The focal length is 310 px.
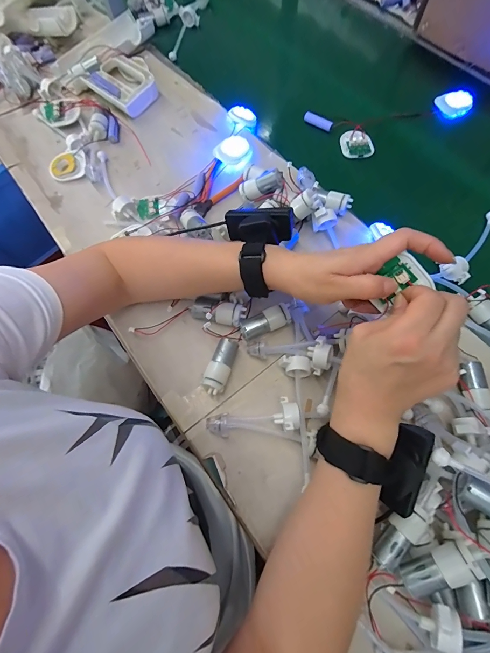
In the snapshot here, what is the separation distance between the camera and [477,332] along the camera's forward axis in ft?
1.196

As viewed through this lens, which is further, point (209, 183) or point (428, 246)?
point (209, 183)

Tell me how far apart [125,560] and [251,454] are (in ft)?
0.500

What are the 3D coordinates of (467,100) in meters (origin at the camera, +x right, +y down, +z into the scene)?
(0.379, -0.384, 0.521)

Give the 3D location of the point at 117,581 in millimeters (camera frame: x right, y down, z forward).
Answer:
(-76, 154, 193)

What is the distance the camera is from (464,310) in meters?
0.216

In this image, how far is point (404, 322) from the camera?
0.214 m

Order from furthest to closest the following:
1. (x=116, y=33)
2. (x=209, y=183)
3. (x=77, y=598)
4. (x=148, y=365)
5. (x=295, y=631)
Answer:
1. (x=116, y=33)
2. (x=209, y=183)
3. (x=148, y=365)
4. (x=295, y=631)
5. (x=77, y=598)

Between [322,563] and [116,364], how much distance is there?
532 millimetres

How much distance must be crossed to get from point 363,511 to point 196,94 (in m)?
0.665

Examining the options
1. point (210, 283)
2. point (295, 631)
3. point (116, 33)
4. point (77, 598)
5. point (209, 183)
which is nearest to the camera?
point (77, 598)

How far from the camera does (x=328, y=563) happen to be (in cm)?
24.0

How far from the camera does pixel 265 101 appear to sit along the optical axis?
2.770ft

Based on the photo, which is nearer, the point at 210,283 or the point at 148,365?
the point at 210,283

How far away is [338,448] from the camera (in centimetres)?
24.2

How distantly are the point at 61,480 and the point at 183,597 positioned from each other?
11.2cm

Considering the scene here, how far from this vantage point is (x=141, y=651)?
0.588 ft

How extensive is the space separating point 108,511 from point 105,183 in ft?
1.470

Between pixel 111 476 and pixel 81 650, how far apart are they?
0.282 ft

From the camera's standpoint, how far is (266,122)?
0.877 m

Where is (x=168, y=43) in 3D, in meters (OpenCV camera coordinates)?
(-0.160, -0.599, 0.663)

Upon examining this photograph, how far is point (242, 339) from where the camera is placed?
1.229ft

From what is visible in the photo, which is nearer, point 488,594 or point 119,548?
point 119,548
